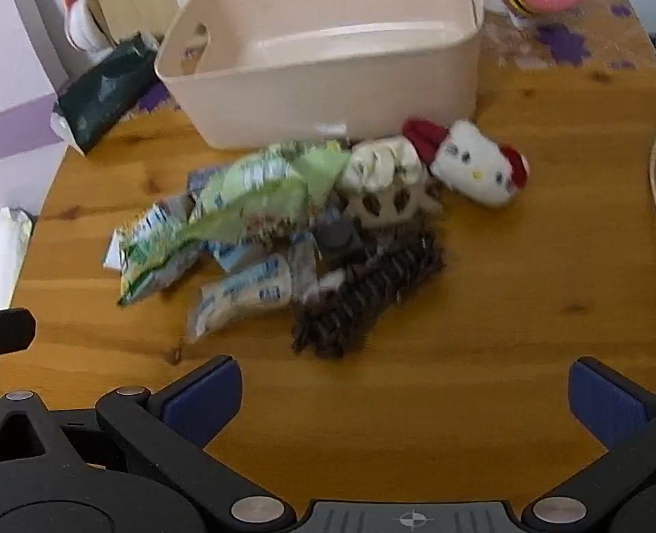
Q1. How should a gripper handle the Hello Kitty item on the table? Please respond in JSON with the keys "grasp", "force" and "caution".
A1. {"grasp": "close the jaws around the white head", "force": "gentle", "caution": "avoid pulling on the red parts or disturbing the neighbouring pile"}

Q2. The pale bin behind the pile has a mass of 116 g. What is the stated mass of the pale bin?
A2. 116 g

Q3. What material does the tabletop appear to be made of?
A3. Wood

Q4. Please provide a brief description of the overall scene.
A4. A gripper with dark blue pads faces a wooden table on which a pile of small items has been gathered, including crinkled green packaging, a dark brown hair claw clip and a Hello Kitty head. A pale bin with a cut-out handle stands behind the pile. A dark green packet lies near the left edge of the table.

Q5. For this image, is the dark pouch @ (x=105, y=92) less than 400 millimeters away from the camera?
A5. No

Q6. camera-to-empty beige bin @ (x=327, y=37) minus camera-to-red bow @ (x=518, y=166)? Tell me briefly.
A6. Estimated 179 millimeters.

